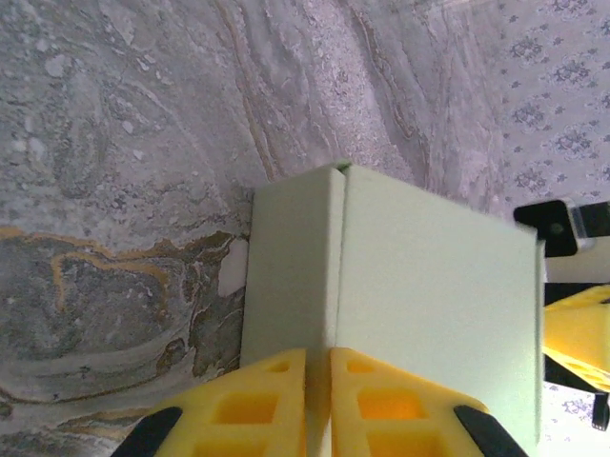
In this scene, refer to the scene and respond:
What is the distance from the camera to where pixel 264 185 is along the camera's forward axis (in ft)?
0.433

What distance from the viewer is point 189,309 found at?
0.105 metres

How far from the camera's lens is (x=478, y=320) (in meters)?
0.144

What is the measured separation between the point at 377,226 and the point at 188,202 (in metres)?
0.055

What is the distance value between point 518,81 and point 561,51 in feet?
0.243

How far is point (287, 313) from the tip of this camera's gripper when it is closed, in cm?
1.7

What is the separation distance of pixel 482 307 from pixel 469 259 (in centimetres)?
2.2

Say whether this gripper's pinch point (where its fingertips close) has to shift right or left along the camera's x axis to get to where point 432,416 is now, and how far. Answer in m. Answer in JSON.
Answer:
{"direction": "right", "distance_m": 0.018}

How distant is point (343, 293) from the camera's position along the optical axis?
98 millimetres

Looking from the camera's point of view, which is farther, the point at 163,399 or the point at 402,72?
the point at 402,72

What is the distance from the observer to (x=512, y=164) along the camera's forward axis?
26.64 inches

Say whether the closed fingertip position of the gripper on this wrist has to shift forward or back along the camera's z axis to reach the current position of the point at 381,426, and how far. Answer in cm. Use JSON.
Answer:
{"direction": "back", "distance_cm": 3.5}

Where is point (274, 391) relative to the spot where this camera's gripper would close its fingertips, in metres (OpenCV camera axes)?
(-0.008, -0.005, -0.023)

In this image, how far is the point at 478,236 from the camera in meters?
0.148

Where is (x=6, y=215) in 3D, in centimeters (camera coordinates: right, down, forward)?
(-5.9, -0.3, 7.1)

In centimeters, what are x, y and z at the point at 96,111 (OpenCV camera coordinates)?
(-4.9, -2.7, 8.5)

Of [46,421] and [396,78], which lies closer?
[46,421]

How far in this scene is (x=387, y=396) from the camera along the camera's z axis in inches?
2.76

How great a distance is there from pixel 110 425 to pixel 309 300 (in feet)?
0.181

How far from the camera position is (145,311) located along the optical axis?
0.095 meters

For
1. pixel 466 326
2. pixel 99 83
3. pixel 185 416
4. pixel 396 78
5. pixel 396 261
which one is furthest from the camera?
pixel 396 78

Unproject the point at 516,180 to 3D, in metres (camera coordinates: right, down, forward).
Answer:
(0.375, -0.088, 0.674)

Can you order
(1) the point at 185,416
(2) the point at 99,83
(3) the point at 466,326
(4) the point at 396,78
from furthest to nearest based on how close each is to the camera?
(4) the point at 396,78 → (3) the point at 466,326 → (2) the point at 99,83 → (1) the point at 185,416

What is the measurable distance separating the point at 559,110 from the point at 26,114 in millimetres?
758

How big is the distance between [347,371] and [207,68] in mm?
93

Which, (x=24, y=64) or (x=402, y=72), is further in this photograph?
(x=402, y=72)

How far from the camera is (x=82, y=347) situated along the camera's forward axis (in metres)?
0.082
